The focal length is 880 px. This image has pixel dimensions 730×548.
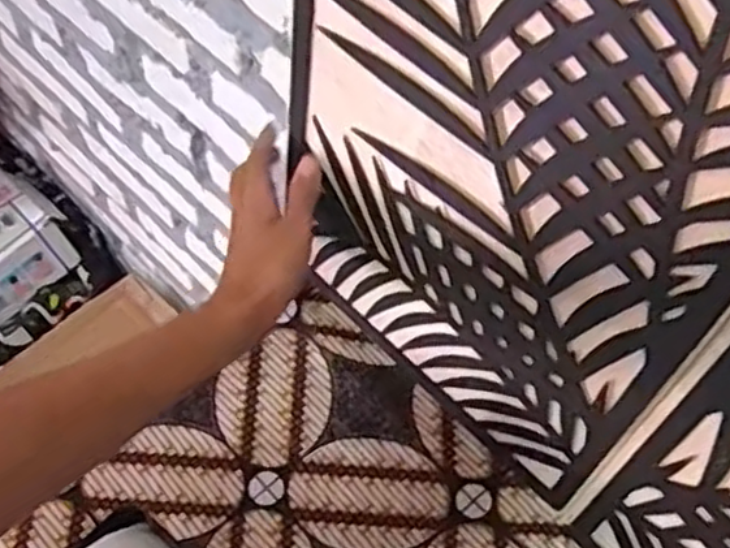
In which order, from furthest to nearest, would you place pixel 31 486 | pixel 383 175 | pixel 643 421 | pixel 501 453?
pixel 501 453, pixel 383 175, pixel 643 421, pixel 31 486

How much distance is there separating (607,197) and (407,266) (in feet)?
0.620

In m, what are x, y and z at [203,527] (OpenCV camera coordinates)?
(-0.114, 0.180, 0.605)

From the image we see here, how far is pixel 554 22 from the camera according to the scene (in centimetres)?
40.7

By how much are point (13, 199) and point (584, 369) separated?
3.653 feet

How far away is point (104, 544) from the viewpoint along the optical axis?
0.516 metres

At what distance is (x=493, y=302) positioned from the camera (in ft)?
1.798

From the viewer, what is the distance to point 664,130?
0.390m

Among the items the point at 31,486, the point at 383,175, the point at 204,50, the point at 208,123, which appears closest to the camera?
the point at 31,486

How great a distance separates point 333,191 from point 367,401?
0.166 metres

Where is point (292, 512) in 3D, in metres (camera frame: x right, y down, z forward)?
(-0.052, 0.171, 0.617)

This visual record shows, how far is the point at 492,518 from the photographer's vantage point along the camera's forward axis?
0.624 meters

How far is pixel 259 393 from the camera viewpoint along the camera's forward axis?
667mm

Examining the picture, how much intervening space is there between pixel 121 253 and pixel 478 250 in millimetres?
1039

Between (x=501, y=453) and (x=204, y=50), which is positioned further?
(x=204, y=50)

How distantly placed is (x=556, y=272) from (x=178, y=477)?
1.028 feet

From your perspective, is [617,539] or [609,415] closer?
[609,415]

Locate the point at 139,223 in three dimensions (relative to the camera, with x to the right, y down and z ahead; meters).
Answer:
(-0.323, -0.071, 1.261)

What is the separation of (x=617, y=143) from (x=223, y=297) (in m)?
0.245

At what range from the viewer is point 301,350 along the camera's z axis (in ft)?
2.262

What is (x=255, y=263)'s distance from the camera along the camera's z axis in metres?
0.545

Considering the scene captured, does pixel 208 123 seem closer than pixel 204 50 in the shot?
No

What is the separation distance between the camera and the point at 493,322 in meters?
0.566
